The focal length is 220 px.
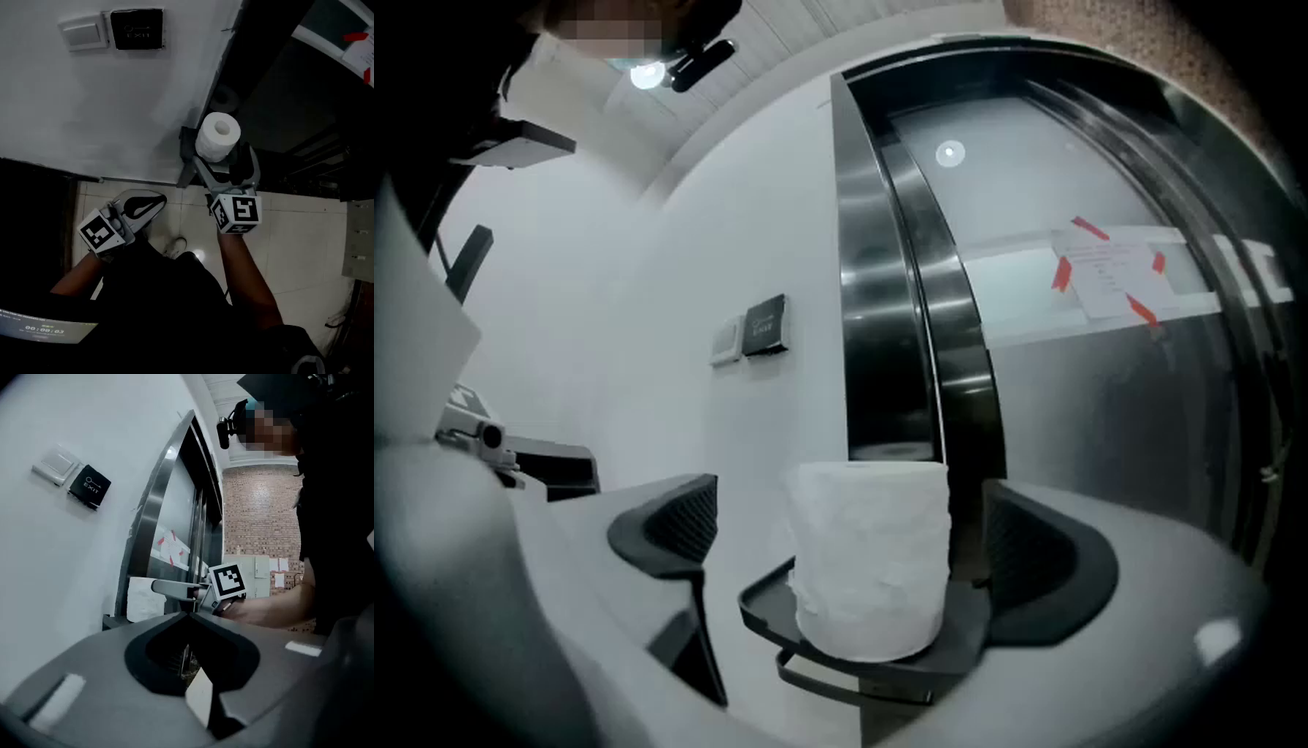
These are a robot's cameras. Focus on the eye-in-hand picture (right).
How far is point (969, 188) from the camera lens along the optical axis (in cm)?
43.2

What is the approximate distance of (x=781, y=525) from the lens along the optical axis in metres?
0.251

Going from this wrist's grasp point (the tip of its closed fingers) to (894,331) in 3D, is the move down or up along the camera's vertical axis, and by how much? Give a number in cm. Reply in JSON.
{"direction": "up", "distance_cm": 9.0}

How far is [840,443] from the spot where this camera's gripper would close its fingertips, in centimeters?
14.0

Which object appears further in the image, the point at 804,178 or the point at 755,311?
the point at 804,178

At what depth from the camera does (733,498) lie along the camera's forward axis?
0.295m

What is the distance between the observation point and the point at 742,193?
0.572 metres

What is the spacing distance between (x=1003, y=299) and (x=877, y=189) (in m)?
0.304

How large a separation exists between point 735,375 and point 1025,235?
657mm

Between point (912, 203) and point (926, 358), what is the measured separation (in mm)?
526

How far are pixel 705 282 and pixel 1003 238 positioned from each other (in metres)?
0.717

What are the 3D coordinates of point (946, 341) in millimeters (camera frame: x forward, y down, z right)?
(377, -57, 189)

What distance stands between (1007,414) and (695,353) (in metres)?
0.618

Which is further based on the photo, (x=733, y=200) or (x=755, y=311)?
(x=733, y=200)

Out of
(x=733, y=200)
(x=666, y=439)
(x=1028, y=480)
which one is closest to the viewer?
(x=1028, y=480)

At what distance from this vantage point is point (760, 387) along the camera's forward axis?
1.055 feet

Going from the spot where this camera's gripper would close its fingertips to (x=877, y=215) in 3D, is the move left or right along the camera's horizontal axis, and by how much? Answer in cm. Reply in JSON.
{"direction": "right", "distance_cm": 4.9}

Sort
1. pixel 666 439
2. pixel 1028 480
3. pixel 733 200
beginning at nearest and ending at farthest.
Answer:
pixel 1028 480 < pixel 666 439 < pixel 733 200

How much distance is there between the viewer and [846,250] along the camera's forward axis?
0.245 metres

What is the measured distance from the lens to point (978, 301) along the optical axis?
37.8 cm

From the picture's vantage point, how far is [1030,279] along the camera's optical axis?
33.8cm

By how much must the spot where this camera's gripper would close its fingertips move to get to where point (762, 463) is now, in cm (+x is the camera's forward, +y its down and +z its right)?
(18.1, 7.6, -10.5)

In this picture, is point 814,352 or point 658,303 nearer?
point 814,352

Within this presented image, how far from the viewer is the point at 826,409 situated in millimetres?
263

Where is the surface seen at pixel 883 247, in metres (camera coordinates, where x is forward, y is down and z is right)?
(0.222, -0.138, 0.046)

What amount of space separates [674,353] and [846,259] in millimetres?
478

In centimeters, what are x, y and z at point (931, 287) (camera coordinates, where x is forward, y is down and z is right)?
(41.1, -16.9, 17.7)
